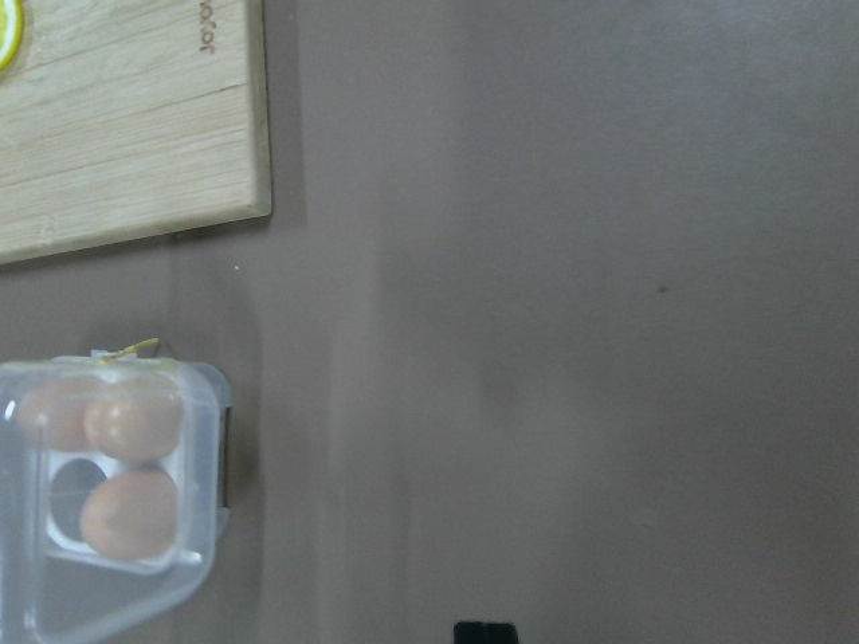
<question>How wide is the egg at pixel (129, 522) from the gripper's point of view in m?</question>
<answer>0.042 m</answer>
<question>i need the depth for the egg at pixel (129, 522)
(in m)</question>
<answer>0.286 m</answer>
